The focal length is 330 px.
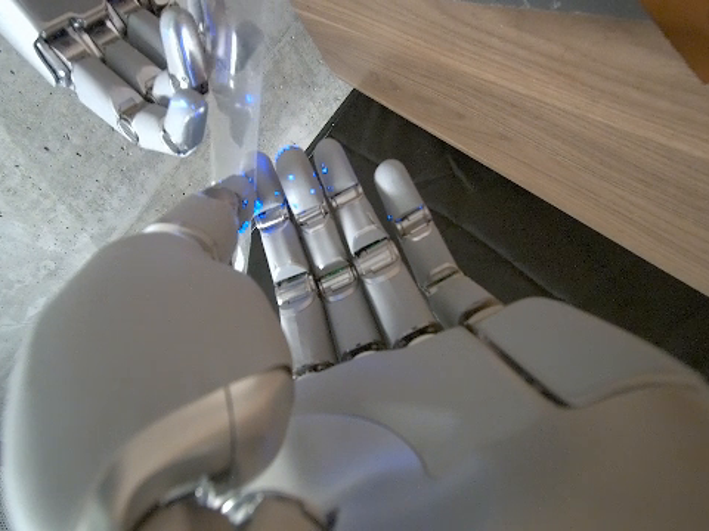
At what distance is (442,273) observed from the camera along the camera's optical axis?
0.401 feet

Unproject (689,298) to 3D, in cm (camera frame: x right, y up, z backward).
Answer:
(33.8, -3.2, -38.2)

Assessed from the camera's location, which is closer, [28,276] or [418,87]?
[418,87]

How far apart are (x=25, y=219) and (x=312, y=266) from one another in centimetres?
94.2

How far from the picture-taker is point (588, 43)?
0.26 metres

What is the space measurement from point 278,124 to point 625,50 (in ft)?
2.47

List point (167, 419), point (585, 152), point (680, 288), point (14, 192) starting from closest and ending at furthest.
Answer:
point (167, 419)
point (585, 152)
point (680, 288)
point (14, 192)

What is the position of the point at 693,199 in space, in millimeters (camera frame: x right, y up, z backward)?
(258, 46, -290)

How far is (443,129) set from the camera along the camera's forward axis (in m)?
0.56

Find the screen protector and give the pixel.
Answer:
[237, 102]

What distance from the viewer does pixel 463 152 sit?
559 mm

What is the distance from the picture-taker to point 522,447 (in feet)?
0.18

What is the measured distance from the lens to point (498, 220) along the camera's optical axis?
50.2 centimetres

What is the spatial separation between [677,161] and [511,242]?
209 mm

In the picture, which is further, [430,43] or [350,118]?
[350,118]

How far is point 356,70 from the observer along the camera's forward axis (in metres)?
0.70

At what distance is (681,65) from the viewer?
227 millimetres

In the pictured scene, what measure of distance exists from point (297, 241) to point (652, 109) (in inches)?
11.06
